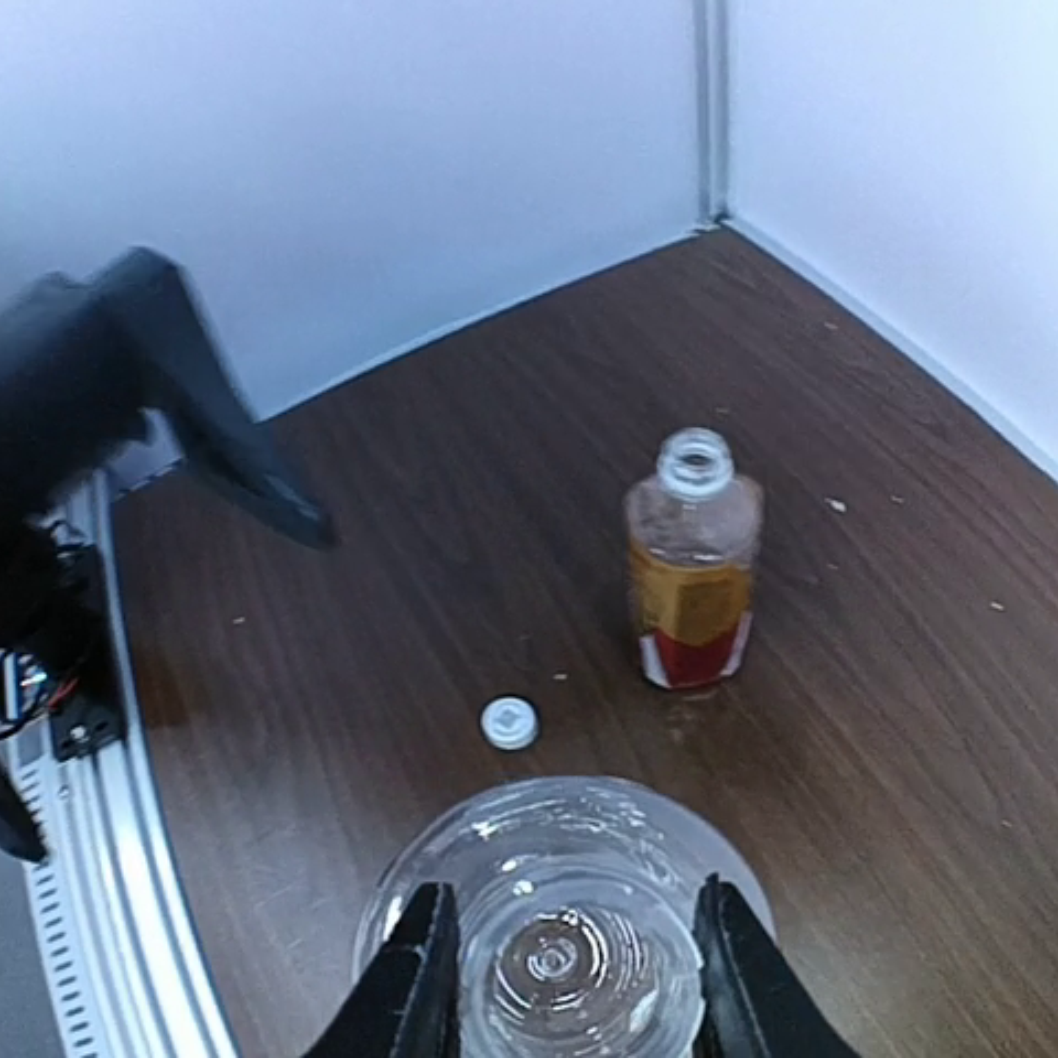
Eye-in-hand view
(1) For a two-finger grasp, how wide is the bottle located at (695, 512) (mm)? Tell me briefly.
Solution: Somewhere near 61mm.
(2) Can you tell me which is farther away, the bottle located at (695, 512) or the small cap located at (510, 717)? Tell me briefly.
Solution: The small cap is the more distant one.
